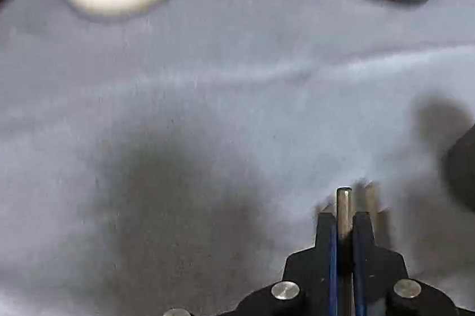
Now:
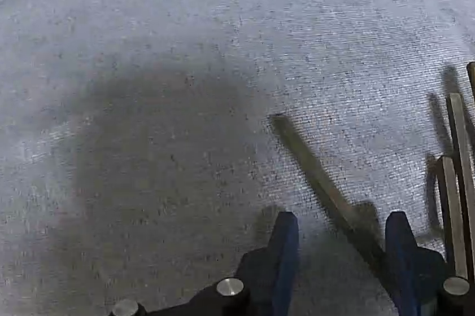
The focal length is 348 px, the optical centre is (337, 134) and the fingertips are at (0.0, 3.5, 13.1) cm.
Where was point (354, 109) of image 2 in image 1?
[291, 216]
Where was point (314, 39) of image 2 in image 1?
[268, 168]
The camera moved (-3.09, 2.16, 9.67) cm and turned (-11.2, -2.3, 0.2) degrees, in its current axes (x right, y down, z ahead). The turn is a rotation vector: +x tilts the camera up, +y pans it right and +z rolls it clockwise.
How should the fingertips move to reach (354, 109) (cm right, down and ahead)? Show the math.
Match in image 1: (291, 216)
Lens distortion: small
Without the rotation = (291, 216) rotated by (11.2, 2.3, -0.2) degrees = (306, 146)
Shift in x = 306 − 354 = -48 px
Pixels from centre = 306 − 337 = -31 px
Depth = (focal length × move right − pixels from centre × move ahead) / shift = (348 × (-3.09) − (-31) × 9.67) / (-48) = (-1075.32 − (-299.77)) / (-48) = -775.55 / (-48) = 16.2 cm
Right of the camera = (x − centre x) × depth / focal length = (354 − 337) × 16.2 / 348 = 0.8 cm
Down from the camera = (y − centre y) × depth / focal length = (109 − 134) × 16.2 / 348 = -1.2 cm
From the fingertips = (right, down, depth) − fingertips = (0.8, -1.2, 16.2) − (0.0, 3.5, 13.1) = (0.8, -4.7, 3.1) cm
Would closing now pinch that exact spot? no
